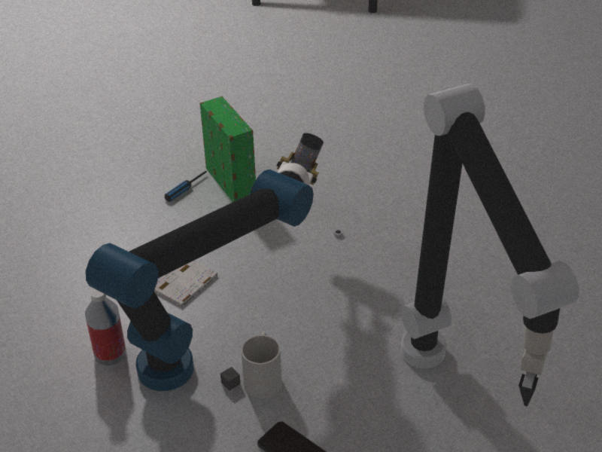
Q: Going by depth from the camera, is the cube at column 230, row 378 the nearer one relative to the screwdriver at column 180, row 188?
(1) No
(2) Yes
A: (2)
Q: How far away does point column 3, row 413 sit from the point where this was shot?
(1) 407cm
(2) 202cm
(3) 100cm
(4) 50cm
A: (2)
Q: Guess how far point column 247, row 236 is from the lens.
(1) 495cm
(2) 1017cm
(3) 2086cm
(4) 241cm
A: (4)
